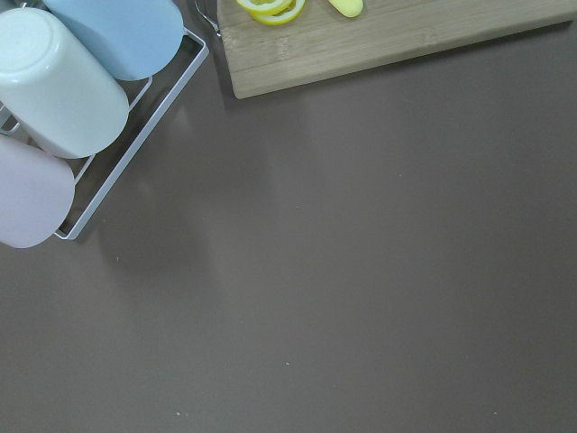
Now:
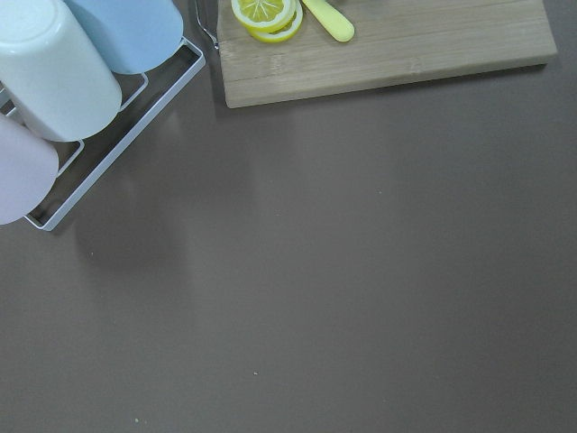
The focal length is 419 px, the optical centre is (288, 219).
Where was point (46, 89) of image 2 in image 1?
[53, 112]
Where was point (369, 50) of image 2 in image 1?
[380, 24]
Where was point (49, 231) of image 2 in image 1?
[73, 240]
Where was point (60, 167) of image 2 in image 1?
[76, 176]
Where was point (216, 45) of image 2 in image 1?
[218, 32]
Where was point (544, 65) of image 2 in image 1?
[571, 22]
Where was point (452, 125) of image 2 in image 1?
[472, 98]
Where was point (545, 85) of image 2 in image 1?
[572, 44]
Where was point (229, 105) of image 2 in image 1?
[238, 97]
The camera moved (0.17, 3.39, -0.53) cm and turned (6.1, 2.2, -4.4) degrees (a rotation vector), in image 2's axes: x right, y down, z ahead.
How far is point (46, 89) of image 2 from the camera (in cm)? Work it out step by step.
In image 1: (53, 112)
Lens distortion: small
Corrected for the turn = (53, 112) rotated by (-6.1, -2.2, 4.4) degrees = (45, 138)
Parallax in y = 138 - 89 = 49 px
Pixels from centre = 138 - 219 = -81 px
Depth = (focal length * move down - pixels from centre * move ahead) / parallax = (419 * 3.39 - (-81) * (-0.53)) / 49 = (1420.41 - 42.93) / 49 = 1377.48 / 49 = 28.1 cm
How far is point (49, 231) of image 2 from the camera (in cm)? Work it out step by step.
In image 1: (73, 240)
Lens distortion: small
Corrected for the turn = (73, 240) rotated by (-6.1, -2.2, 4.4) degrees = (47, 268)
Parallax in y = 268 - 231 = 37 px
Pixels from centre = 268 - 219 = 49 px
Depth = (focal length * move down - pixels from centre * move ahead) / parallax = (419 * 3.39 - 49 * (-0.53)) / 37 = (1420.41 - (-25.97)) / 37 = 1446.38 / 37 = 39.1 cm
